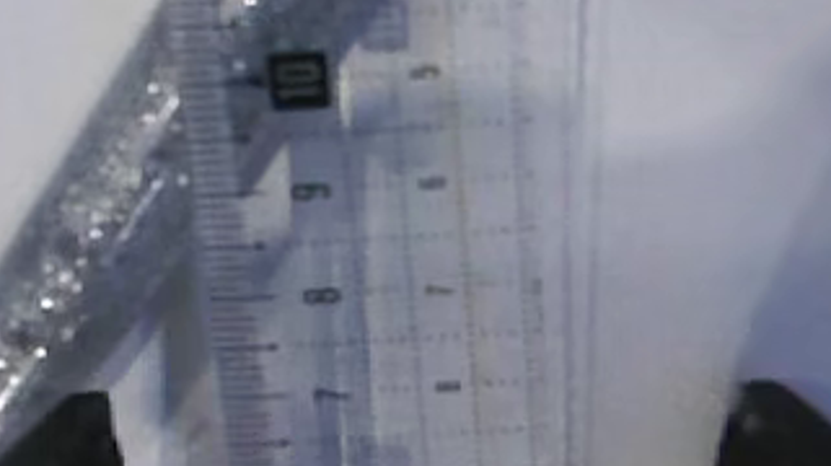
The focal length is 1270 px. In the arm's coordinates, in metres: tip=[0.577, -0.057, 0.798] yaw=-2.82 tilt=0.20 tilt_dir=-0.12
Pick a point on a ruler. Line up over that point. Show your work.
Ruler: pixel (472, 443)
Spot straight below the gripper: (414, 418)
Gap right in the image ≈ 0.006 m
Gap up in the image ≈ -0.003 m
Image right, in the arm's axes = (cos(yaw), sin(yaw)) = (cos(-2.82), sin(-2.82)) = (-0.949, -0.316)
Image up, in the arm's axes = (-sin(yaw), cos(yaw)) = (0.316, -0.949)
Move = gap right * image right + gap up * image up = 0.006 * (-0.949, -0.316) + (-0.003) * (0.316, -0.949) = (-0.007, 0.001) m
Goal = tip + move = (0.577, -0.057) + (-0.007, 0.001) = (0.570, -0.056) m
Distance to move = sqrt((-0.007)^2 + 0.001^2) = 0.007 m
Lined up already (within 0.02 m)? 0.007 < 0.02, so yes
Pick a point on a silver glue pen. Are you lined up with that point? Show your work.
Silver glue pen: pixel (122, 187)
Spot straight below the gripper: (414, 418)
Gap right in the image ≈ -0.026 m
Gap up in the image ≈ 0.023 m
Image right, in the arm's axes = (cos(yaw), sin(yaw)) = (cos(-2.82), sin(-2.82)) = (-0.949, -0.316)
Image up, in the arm's axes = (-sin(yaw), cos(yaw)) = (0.316, -0.949)
Move = gap right * image right + gap up * image up = -0.026 * (-0.949, -0.316) + 0.023 * (0.316, -0.949) = (0.032, -0.014) m
Goal = tip + move = (0.577, -0.057) + (0.032, -0.014) = (0.609, -0.071) m
Distance to move = sqrt(0.032^2 + (-0.014)^2) = 0.035 m
Lined up (within 0.02 m)? 0.035 >= 0.02, so no
